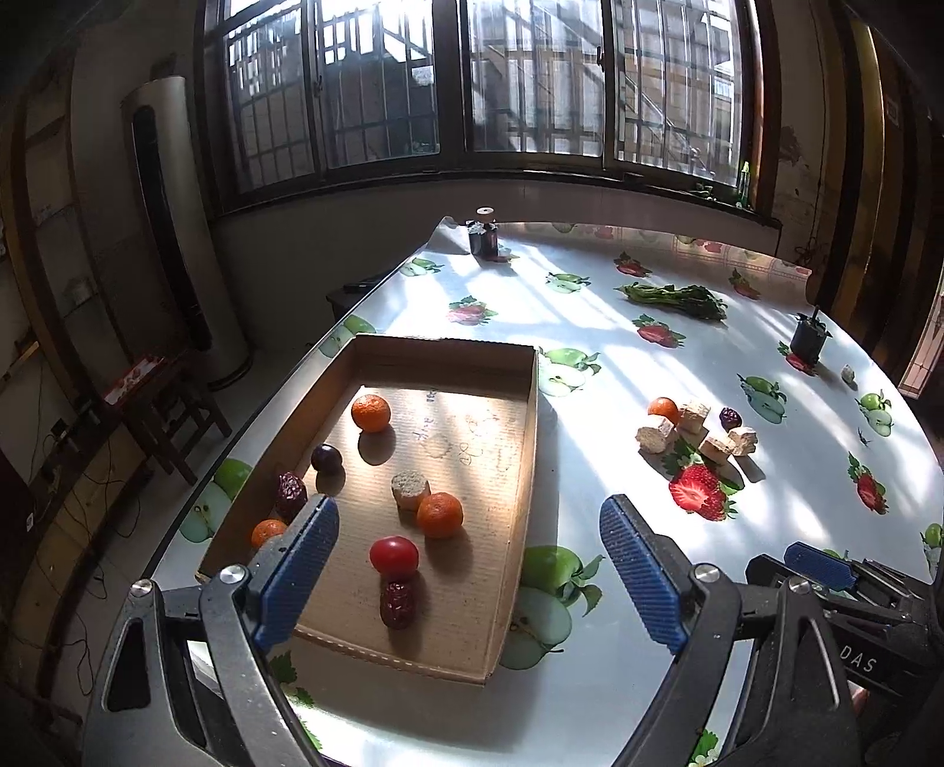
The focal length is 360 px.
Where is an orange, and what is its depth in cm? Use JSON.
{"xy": [441, 510], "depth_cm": 23.1}
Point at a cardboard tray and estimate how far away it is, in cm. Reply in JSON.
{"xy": [464, 400], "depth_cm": 35.2}
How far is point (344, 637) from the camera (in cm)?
18.6
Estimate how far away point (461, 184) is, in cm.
121.2
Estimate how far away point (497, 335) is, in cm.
45.2
